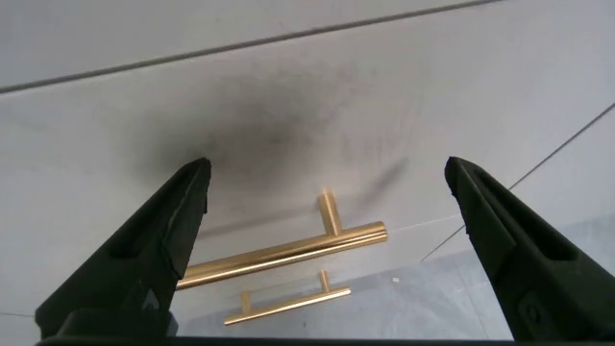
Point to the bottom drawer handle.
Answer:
(293, 304)

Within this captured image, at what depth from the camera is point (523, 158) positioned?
0.208 meters

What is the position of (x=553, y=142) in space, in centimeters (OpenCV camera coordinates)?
(15.8, -2.0, 19.8)

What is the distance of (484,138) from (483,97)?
0.042 m

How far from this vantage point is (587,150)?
0.749ft

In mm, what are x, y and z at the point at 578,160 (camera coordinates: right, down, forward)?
(216, -10, 245)

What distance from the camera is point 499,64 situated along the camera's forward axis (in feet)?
0.404

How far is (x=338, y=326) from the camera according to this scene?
1.888 feet

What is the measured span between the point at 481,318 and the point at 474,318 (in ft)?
0.046

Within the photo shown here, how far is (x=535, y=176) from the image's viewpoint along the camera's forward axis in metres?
0.250

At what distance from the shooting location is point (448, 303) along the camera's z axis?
58.7 cm

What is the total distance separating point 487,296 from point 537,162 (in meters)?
0.476

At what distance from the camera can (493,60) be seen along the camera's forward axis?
12.1 centimetres

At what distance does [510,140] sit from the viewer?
183 mm

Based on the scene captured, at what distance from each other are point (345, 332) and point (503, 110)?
0.531 meters
